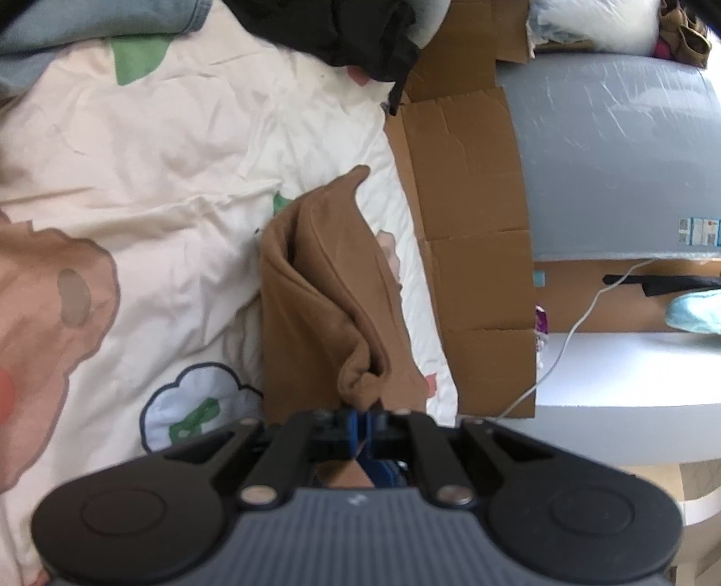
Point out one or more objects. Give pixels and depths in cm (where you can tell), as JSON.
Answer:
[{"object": "cartoon-print bedsheet", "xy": [180, 149], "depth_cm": 18.0}, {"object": "white cable", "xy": [558, 359]}, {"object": "brown garment", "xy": [315, 288]}, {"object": "blue denim garment", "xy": [90, 22]}, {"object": "grey panel", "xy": [608, 157], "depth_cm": 45.0}]

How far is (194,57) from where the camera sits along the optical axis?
6.81 inches

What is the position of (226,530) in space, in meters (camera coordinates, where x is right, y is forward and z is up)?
(-0.024, 0.049, -0.039)

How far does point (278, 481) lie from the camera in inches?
2.49

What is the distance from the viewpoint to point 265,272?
0.186 meters

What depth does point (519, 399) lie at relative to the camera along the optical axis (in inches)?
26.45

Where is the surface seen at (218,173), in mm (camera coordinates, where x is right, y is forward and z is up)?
(-103, 218, 109)

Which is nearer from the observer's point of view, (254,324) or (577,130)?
(254,324)

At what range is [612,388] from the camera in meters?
0.641

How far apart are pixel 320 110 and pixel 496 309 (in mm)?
524

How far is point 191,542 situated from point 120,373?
16.1 centimetres

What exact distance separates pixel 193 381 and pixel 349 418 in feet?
0.516

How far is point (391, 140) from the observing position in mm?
536

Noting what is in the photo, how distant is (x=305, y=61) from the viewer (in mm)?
270

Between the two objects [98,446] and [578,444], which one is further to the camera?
[578,444]

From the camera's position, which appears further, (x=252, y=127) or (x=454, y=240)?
(x=454, y=240)

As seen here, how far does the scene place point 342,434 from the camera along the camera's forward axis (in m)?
0.098

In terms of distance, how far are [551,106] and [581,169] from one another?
13.7 centimetres
